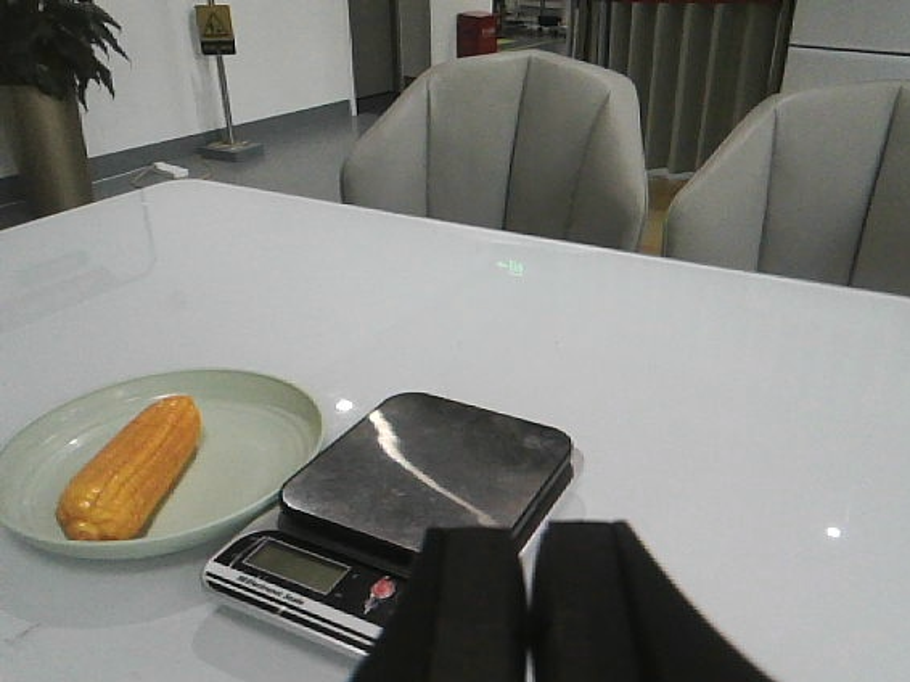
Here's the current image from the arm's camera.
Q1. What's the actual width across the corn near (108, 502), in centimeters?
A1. My estimate is 4.5 cm.

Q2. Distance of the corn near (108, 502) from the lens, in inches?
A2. Roughly 17.2 in from the viewpoint.

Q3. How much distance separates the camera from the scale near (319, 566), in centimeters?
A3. 41.4 cm.

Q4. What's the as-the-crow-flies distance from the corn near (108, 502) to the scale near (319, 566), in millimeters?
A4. Approximately 126 mm.

